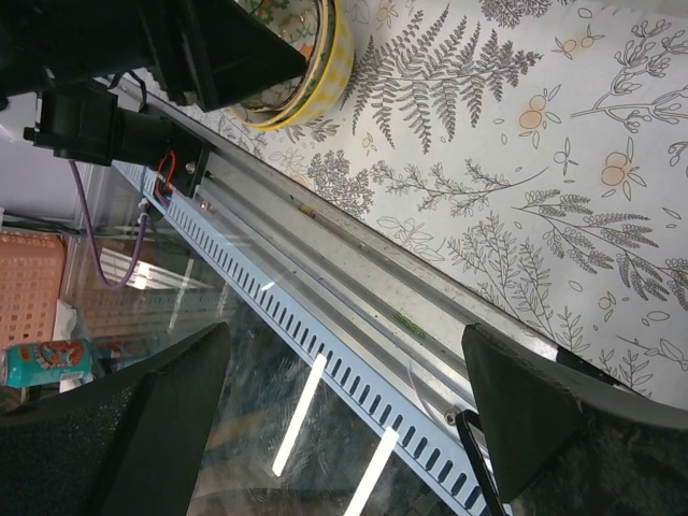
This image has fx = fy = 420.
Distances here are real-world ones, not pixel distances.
Next, the distance between point (x=569, y=332) and point (x=541, y=34).
Approx. 17.6 cm.
closer to camera: point (x=170, y=172) or point (x=569, y=332)?
Point (x=569, y=332).
How far is point (x=177, y=261) from where the picture was taken?
Approx. 52.8 cm.
